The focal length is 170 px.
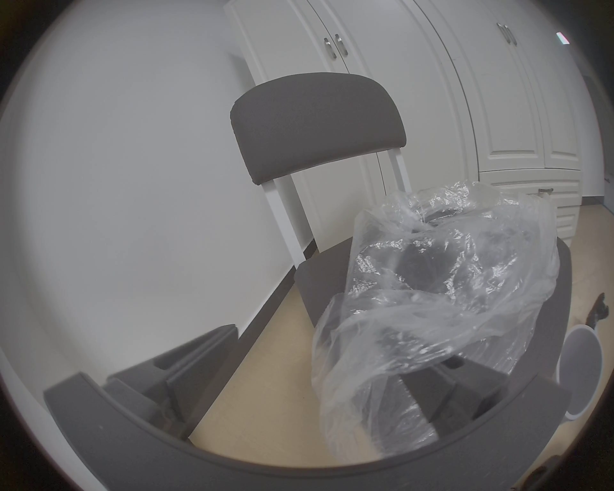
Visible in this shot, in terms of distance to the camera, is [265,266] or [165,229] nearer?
[165,229]

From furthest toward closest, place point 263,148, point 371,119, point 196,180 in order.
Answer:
point 196,180 → point 371,119 → point 263,148

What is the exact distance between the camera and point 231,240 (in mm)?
689

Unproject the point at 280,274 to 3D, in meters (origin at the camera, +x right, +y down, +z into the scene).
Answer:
(-0.150, 0.160, 0.940)

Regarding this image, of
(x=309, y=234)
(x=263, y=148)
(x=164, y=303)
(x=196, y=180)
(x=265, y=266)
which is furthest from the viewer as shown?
(x=309, y=234)

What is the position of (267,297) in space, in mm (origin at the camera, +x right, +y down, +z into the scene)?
(-202, 263, 819)

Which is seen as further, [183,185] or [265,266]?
[265,266]

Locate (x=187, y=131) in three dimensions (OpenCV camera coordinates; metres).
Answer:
(-0.498, -0.482, 0.512)

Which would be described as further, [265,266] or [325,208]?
[265,266]

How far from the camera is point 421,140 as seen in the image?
0.468m

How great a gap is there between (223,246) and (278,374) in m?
0.554

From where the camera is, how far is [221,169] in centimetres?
66.7

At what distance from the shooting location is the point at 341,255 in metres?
0.294

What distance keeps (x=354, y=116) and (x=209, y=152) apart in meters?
0.646

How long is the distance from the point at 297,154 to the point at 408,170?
1.682ft

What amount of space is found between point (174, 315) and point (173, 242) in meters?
0.249

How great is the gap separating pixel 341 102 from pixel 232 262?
2.211 ft

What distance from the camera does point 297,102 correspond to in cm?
24.9

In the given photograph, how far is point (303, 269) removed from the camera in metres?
0.306

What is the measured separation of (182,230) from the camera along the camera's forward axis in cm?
50.8

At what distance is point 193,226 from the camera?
0.546 meters

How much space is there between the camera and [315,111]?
0.260 metres

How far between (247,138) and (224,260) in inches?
20.85
